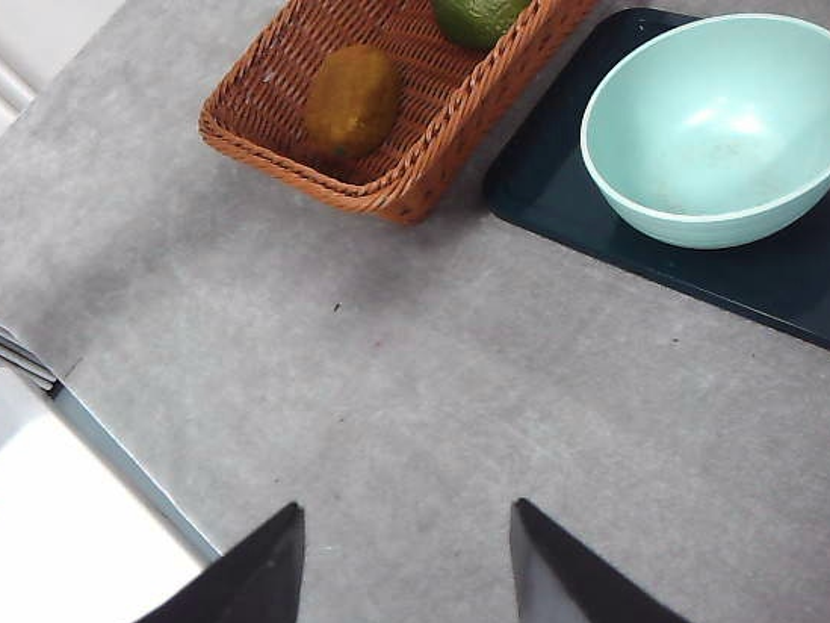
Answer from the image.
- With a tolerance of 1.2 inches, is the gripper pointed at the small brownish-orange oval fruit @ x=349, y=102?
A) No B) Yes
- A
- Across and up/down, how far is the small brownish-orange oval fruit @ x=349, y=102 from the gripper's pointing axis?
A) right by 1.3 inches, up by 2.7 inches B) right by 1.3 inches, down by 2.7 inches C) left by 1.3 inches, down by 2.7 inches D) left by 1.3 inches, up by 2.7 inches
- D
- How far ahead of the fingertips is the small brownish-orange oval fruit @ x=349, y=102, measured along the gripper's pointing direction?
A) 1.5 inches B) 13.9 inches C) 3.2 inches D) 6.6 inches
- B
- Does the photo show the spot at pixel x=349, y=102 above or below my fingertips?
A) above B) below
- A
